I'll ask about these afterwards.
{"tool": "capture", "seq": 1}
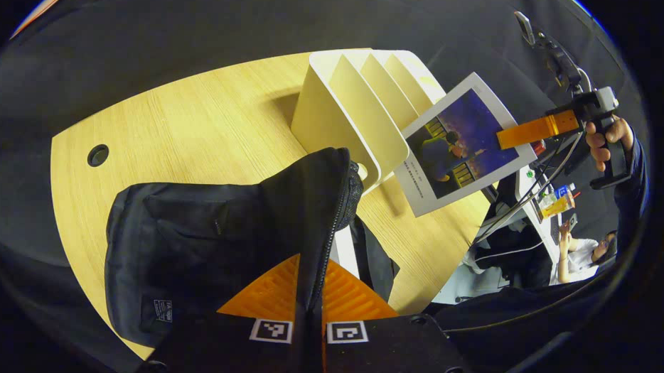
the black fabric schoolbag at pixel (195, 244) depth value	28.3 centimetres
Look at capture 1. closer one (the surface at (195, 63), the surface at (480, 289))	The surface at (195, 63)
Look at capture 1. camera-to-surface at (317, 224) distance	12.8 centimetres
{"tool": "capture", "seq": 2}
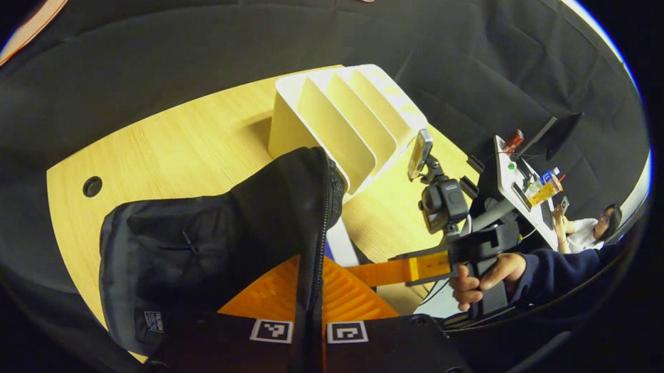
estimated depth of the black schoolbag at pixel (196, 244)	28.8 centimetres
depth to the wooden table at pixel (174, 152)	41.7 centimetres
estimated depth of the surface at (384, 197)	54.1 centimetres
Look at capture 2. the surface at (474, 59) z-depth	76.0 centimetres
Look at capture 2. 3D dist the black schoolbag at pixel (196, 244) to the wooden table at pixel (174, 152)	27.3 centimetres
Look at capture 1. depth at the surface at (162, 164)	33.8 centimetres
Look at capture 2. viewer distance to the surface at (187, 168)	41.0 centimetres
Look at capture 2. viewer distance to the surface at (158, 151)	40.2 centimetres
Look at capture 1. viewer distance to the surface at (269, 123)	45.9 centimetres
